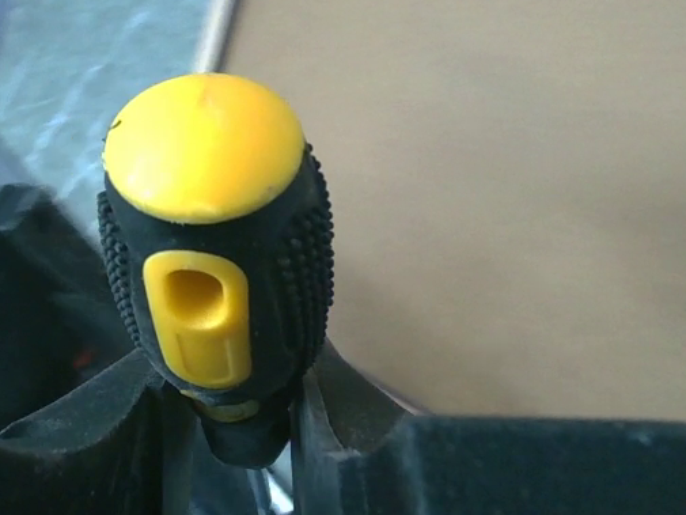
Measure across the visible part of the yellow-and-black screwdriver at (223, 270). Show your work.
True size: about 2.8 cm
Edge pixels: (107, 270), (332, 270)
Size in pixels = 332 - 107 = 225 px
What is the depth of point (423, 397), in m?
0.290
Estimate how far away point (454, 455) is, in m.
0.033
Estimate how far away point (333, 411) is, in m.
0.083
